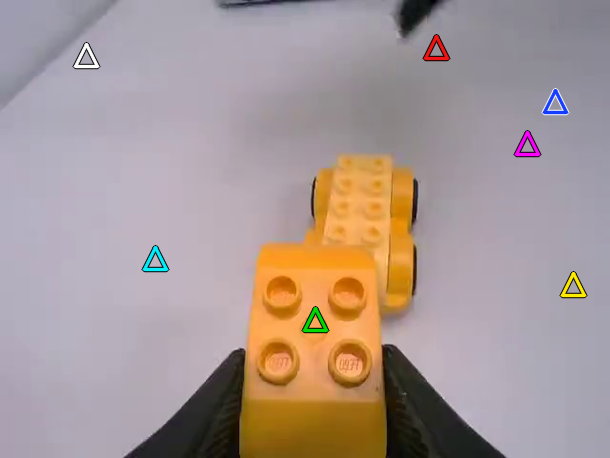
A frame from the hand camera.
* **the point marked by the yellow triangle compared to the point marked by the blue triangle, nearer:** The point marked by the yellow triangle
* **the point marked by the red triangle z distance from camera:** 35 centimeters
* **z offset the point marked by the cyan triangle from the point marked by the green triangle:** 14 centimeters
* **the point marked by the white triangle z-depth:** 44 centimeters
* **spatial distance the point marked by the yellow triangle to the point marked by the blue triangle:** 16 centimeters
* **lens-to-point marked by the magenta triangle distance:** 26 centimeters
